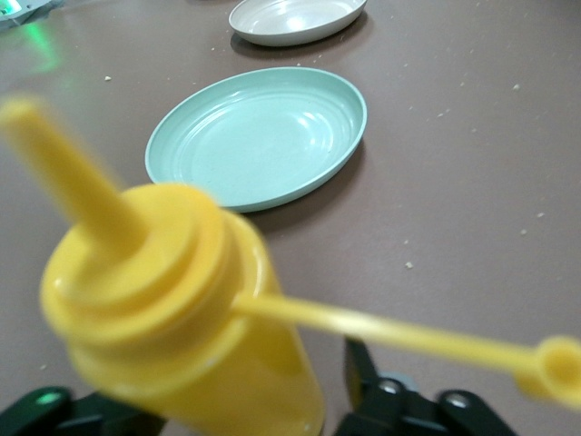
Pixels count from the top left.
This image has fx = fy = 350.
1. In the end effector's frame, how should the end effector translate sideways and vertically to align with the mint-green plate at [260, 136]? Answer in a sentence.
Move the gripper 1.8 centimetres to the left and 11.8 centimetres up.
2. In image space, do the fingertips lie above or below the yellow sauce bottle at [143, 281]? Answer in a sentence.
The fingertips appear below the yellow sauce bottle at [143, 281] in the image.
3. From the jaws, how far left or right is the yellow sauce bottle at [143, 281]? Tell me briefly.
1.7 centimetres to the left.
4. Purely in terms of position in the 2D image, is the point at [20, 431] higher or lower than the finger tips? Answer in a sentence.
The point at [20, 431] is lower in the 2D image.
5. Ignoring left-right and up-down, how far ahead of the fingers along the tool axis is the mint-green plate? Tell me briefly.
Roughly 18.5 centimetres.
